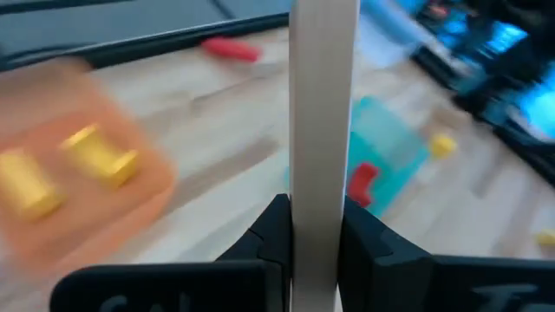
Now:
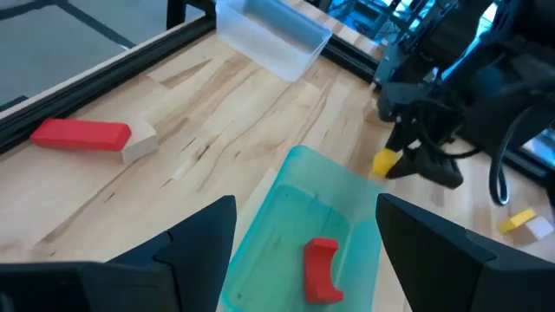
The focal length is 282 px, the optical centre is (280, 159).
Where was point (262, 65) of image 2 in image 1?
[359, 50]
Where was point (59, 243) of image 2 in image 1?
[205, 102]
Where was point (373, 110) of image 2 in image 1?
[442, 108]
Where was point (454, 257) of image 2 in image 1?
on the gripper
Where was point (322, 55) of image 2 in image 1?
[414, 59]
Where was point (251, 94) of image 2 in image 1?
hidden
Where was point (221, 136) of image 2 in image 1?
hidden
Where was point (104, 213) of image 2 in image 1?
[232, 98]
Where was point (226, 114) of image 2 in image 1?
hidden
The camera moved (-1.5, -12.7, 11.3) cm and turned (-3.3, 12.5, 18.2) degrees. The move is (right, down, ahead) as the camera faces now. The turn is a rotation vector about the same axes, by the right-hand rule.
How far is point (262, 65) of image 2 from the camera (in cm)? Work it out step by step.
In image 1: (359, 50)
Lens distortion: small
With the camera's turn undone = (359, 50) rotated by (3.3, -12.5, -18.2) degrees = (258, 24)
Parallax in y = 24 - 65 = -41 px
Pixels from centre = 24 - 159 = -135 px
Depth = (focal length * move down - pixels from centre * move ahead) / parallax = (282 * (-12.7) - (-135) * 11.3) / (-41) = (-3581.4 - (-1525.5)) / (-41) = -2055.9 / (-41) = 50.1 cm
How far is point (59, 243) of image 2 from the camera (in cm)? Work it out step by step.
In image 1: (205, 102)
Lens distortion: small
With the camera's turn undone = (205, 102) rotated by (3.3, -12.5, -18.2) degrees = (115, 118)
Parallax in y = 118 - 243 = -125 px
Pixels from centre = 118 - 159 = -41 px
Depth = (focal length * move down - pixels from centre * move ahead) / parallax = (282 * (-12.7) - (-41) * 11.3) / (-125) = (-3581.4 - (-463.3)) / (-125) = -3118.1 / (-125) = 24.9 cm
